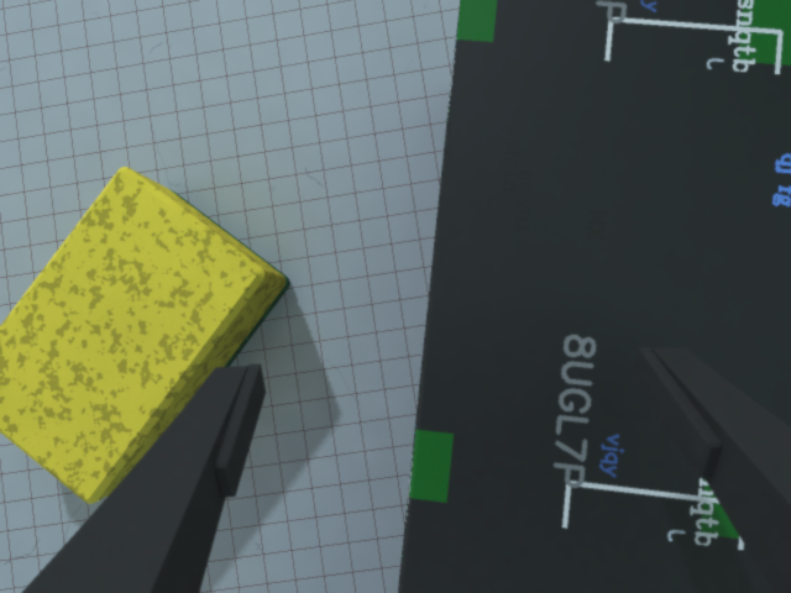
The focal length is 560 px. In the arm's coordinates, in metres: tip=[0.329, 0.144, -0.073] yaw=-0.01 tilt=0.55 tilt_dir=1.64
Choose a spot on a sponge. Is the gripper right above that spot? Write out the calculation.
Sponge: at (125, 331)
Spot straight below the gripper: (444, 361)
Gap right in the picture ~ -0.097 m
Gap up in the picture ~ 0.011 m
Picture right, in the arm's axes = (cos(yaw), sin(yaw)) = (cos(-0.01), sin(-0.01)) = (1.000, -0.010)
Picture up, in the arm's axes = (-sin(yaw), cos(yaw)) = (0.010, 1.000)
Move = gap right * picture right + gap up * picture up = -0.097 * (1.000, -0.010) + 0.011 * (0.010, 1.000) = (-0.097, 0.012) m
New position = tip + move = (0.329, 0.144) + (-0.097, 0.012) = (0.232, 0.156) m
Length of the move = sqrt((-0.097)**2 + 0.012**2) = 0.098 m
Lined up (within 0.02 m)? 0.098 >= 0.02, so no
